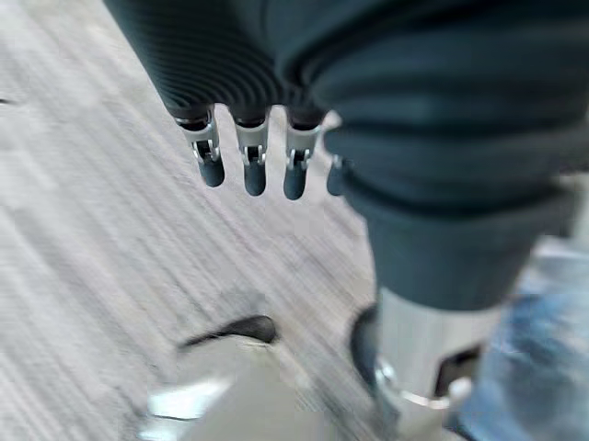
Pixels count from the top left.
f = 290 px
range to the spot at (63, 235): 537 mm
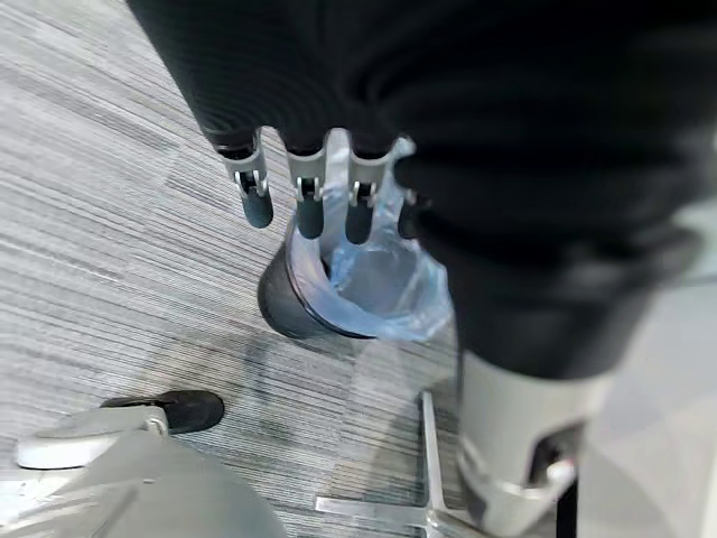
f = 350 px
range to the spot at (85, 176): 534 mm
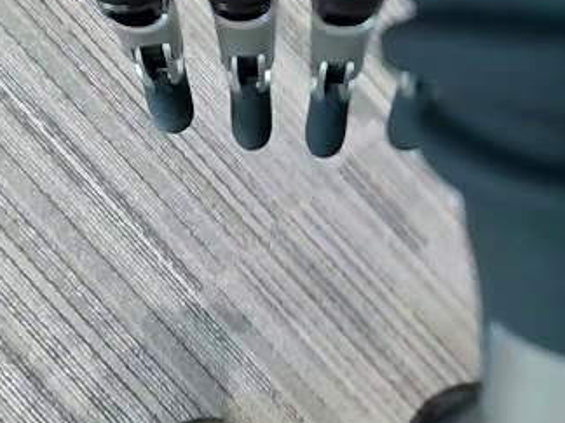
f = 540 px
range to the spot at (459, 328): 491 mm
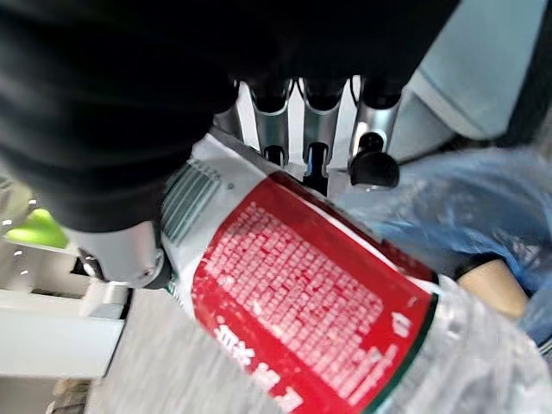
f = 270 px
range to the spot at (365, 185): 112 mm
